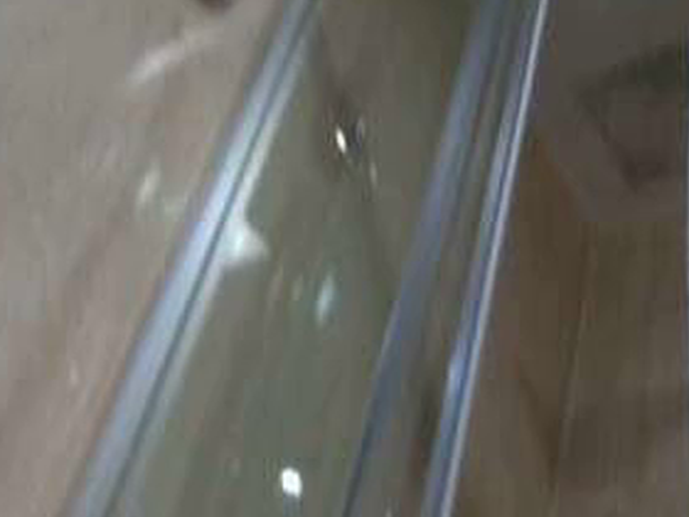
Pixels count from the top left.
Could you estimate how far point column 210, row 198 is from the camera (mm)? 1041 mm
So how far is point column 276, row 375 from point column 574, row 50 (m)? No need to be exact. 0.58 m
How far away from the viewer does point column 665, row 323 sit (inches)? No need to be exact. 60 in
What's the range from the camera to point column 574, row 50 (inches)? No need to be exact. 47 in
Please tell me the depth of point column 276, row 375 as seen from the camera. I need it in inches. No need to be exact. 40 in
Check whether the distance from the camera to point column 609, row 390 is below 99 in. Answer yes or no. Yes
